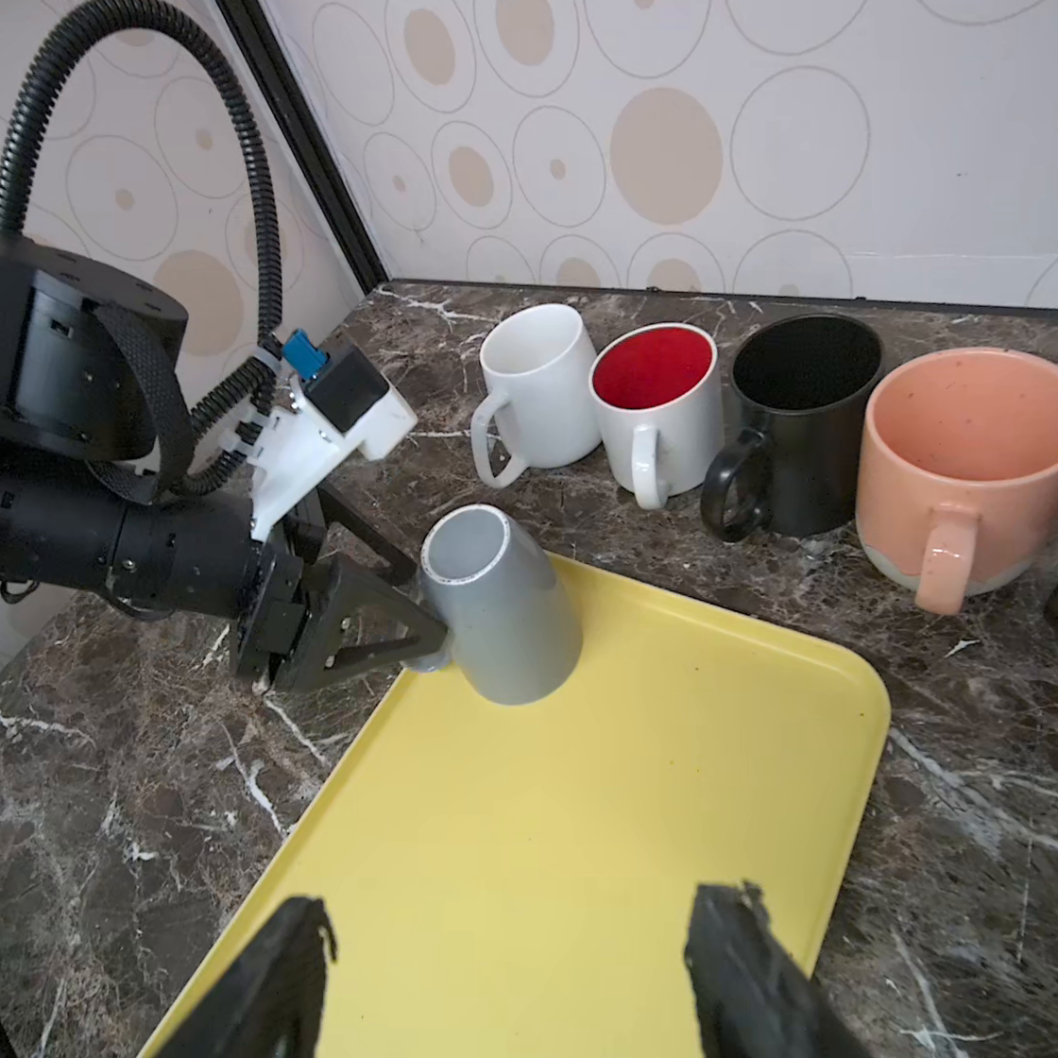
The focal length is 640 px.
the white mug at (543, 442) breadth = 7.5 cm.
the white mug at (543, 442) vs the black mug at (808, 367) nearer = The black mug.
depth at the yellow tray at (505, 844) = 34.5 cm.
